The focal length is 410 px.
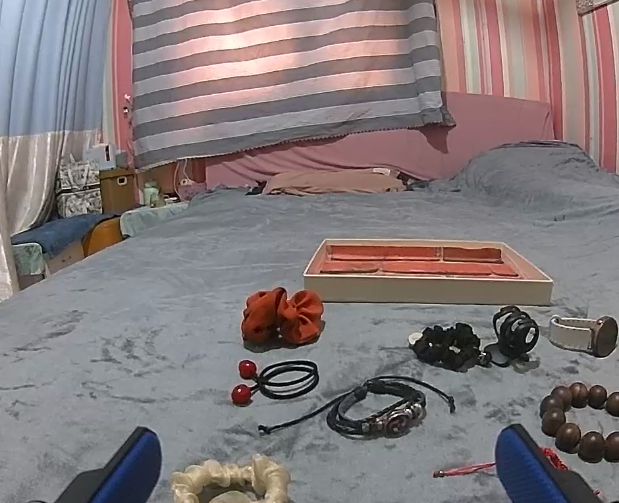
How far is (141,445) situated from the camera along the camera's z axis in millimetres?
91

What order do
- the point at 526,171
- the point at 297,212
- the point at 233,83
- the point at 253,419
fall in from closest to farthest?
1. the point at 253,419
2. the point at 297,212
3. the point at 526,171
4. the point at 233,83

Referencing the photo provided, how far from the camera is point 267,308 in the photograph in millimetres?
382

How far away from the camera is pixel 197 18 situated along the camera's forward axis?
78.04 inches

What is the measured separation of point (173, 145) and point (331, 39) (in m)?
1.04

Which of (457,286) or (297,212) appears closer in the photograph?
(457,286)

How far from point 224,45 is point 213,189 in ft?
2.73

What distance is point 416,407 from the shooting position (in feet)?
0.85

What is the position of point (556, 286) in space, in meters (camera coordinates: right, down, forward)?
(0.380, 0.042, 0.542)

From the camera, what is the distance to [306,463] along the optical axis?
22.9cm

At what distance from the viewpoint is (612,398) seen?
0.25 meters

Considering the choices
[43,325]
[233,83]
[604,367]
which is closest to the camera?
[604,367]

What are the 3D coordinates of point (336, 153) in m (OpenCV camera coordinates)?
(0.141, -0.527, 2.120)

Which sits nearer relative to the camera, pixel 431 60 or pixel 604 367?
pixel 604 367

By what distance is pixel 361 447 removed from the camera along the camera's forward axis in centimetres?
24.1

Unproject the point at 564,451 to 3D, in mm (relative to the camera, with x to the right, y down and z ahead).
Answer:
(175, 131, 212)

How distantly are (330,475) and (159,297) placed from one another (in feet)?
1.40

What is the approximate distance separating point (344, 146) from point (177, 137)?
0.93m

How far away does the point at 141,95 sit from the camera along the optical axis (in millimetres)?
2114

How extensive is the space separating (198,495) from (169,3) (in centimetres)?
251.0

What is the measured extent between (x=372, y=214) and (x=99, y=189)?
1.67 meters

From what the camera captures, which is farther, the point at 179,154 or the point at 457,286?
the point at 179,154

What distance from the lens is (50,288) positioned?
25.32 inches
